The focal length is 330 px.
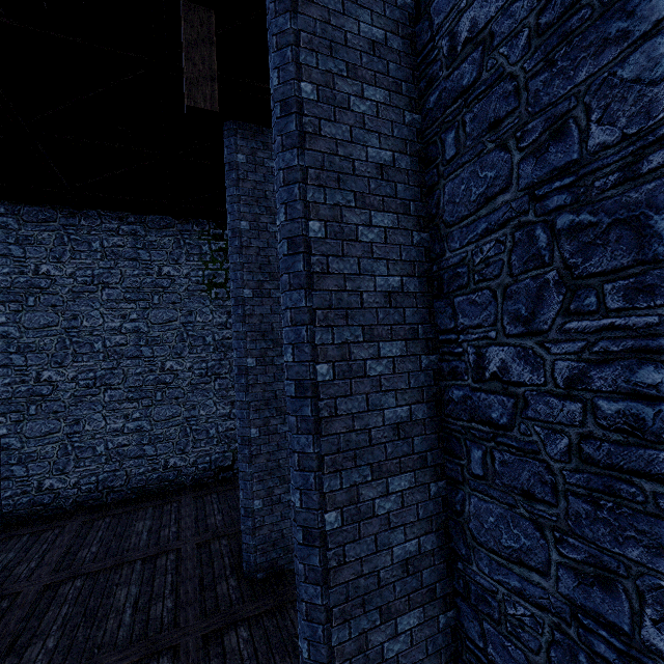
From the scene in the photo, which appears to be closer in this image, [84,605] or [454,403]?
[454,403]

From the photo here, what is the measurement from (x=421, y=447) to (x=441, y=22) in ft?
16.1

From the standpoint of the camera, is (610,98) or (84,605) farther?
(84,605)

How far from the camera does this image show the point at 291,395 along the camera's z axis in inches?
137

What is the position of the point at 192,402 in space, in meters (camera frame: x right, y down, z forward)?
(-5.16, 2.59, 12.28)

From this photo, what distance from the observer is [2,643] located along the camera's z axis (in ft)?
18.6

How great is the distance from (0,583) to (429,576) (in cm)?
948

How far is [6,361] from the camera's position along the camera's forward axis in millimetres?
10227

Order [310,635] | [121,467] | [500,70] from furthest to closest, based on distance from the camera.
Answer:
[121,467]
[310,635]
[500,70]

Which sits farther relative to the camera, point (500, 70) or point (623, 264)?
point (500, 70)

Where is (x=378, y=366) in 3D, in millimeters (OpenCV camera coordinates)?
(515, 387, 3701)

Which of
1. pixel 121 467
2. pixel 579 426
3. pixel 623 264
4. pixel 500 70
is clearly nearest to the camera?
pixel 623 264

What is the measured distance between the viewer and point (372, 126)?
387 cm

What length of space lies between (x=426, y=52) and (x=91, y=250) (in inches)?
466

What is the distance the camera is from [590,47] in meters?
2.45

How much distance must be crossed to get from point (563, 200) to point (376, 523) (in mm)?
3526

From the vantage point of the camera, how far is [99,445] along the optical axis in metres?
11.0

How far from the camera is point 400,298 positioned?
388 cm

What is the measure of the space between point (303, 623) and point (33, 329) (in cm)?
1203

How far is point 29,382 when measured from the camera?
1042 centimetres

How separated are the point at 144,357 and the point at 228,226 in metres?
6.98

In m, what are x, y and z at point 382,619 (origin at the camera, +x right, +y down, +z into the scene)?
(0.54, 3.06, 3.53)

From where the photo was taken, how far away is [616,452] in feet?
7.86
